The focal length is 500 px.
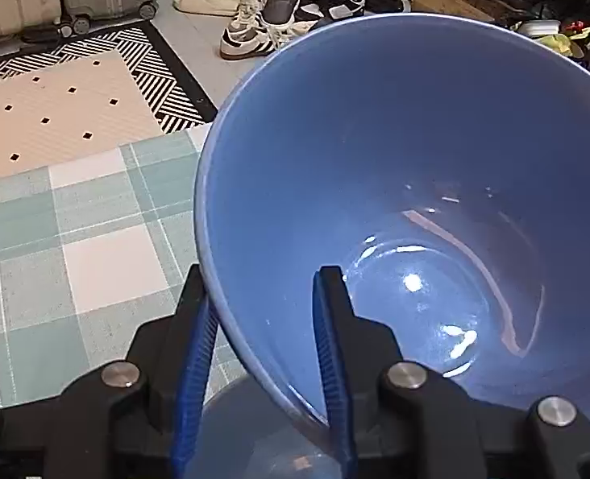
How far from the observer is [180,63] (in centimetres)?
138.5

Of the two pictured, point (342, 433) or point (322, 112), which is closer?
point (342, 433)

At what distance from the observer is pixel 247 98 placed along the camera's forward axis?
145mm

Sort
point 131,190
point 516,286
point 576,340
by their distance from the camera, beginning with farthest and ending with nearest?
point 131,190 → point 516,286 → point 576,340

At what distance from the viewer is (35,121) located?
1.17 meters

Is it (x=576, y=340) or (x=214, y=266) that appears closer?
(x=214, y=266)

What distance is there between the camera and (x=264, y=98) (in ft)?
0.50

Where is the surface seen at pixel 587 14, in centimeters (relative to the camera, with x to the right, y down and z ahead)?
(89.8, -62.9, 119.5)

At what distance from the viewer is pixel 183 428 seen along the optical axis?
75 millimetres

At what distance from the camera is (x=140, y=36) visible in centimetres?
147.3

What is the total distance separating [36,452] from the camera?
0.220 feet

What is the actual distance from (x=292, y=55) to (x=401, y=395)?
0.12 metres

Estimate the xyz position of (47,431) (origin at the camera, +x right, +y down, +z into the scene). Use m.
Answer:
(-0.040, 0.033, 0.071)

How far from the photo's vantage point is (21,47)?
138.4cm

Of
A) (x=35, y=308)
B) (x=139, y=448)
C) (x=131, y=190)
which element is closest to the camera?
(x=139, y=448)

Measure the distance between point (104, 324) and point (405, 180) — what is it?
27.5cm

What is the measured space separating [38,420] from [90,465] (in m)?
0.02

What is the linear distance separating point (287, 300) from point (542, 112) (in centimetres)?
12.6

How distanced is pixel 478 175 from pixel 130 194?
35.2cm

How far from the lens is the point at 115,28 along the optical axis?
1502 mm

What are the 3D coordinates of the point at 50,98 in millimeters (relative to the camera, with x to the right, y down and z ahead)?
(-690, -378, 1236)

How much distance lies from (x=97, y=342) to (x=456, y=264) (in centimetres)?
27.9
